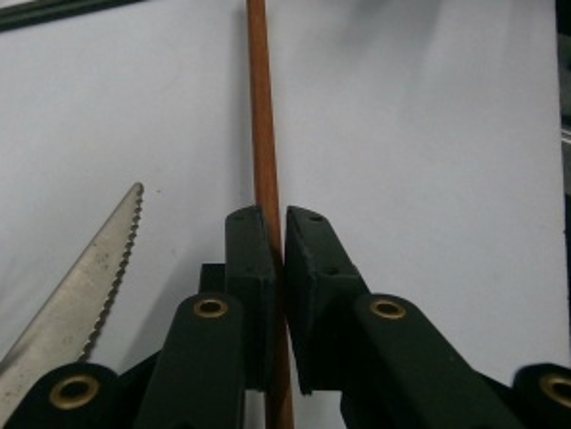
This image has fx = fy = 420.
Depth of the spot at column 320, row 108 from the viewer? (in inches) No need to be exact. About 6 inches.
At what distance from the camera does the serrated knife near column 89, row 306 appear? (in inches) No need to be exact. 4 inches or so.
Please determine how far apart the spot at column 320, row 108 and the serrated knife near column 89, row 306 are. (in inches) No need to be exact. My estimate is 4 inches.
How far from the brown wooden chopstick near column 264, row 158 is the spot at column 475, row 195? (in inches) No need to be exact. My estimate is 3 inches.
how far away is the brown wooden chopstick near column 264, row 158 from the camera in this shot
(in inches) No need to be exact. Estimated at 5 inches.
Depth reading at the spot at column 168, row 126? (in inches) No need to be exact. Looks like 6 inches.
